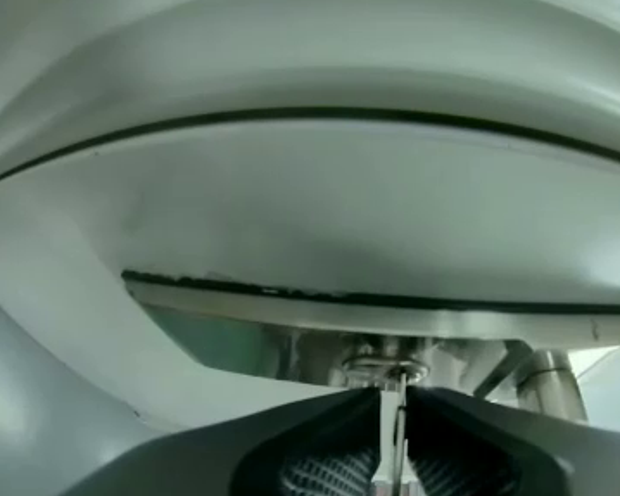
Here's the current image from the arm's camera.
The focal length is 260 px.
Say the depth of the point at (410, 286).
(A) 50 millimetres
(B) 153 millimetres
(C) 87 millimetres
-> (C) 87 millimetres
Report the depth value at the point at (209, 253).
(A) 208 millimetres
(B) 395 millimetres
(C) 109 millimetres
-> (C) 109 millimetres
What's the depth of the round keyhole near (382, 375) in this frame?
(A) 19 millimetres
(B) 101 millimetres
(C) 58 millimetres
(D) 34 millimetres
-> (B) 101 millimetres
Does the point at (356, 279) sit beyond the 150 millimetres mark from the camera?
(A) No
(B) Yes
-> (A) No
please estimate depth for the point at (363, 242)
(A) 236 millimetres
(B) 50 millimetres
(C) 141 millimetres
(D) 84 millimetres
-> (D) 84 millimetres
How much distance lies between the point at (410, 286) and the round keyhole near (382, 375), point to point?
(A) 44 millimetres
(B) 122 millimetres
(C) 73 millimetres
-> (A) 44 millimetres
Is it the case that the point at (297, 277) lies farther from the camera than the point at (429, 246)?
(A) No
(B) Yes
-> (B) Yes
